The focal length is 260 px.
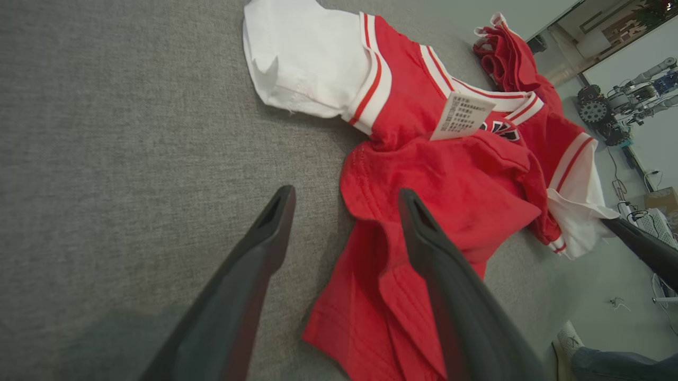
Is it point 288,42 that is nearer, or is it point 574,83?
point 288,42

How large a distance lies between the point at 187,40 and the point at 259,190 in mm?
90

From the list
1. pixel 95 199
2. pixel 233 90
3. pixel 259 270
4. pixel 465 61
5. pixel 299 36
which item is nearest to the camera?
pixel 259 270

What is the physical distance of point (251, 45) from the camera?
0.474ft

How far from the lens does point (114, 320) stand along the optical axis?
0.084 metres

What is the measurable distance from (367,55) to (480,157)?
0.349 ft

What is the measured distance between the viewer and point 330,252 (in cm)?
13.4

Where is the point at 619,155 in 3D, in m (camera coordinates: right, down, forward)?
(2.794, -0.269, 2.402)

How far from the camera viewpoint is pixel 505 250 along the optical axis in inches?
8.81

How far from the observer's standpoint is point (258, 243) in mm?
75

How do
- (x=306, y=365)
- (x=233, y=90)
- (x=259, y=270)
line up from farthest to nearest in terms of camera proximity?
(x=233, y=90), (x=306, y=365), (x=259, y=270)

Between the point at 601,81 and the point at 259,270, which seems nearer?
the point at 259,270

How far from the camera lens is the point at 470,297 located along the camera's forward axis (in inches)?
2.44

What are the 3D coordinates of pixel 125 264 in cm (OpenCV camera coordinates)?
(-7.7, 3.0, 9.1)

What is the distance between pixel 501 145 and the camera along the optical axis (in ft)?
0.563

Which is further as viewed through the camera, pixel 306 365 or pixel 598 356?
pixel 598 356

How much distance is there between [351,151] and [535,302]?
9.33 inches

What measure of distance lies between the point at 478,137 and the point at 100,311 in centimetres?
19.6

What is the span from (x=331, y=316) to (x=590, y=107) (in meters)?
3.144

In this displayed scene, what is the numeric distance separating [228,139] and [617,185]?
291.9 cm

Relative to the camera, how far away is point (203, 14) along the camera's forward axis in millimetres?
145

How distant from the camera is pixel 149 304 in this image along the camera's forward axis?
0.091 m

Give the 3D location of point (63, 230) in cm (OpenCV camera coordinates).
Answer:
(-9.5, 1.7, 8.4)
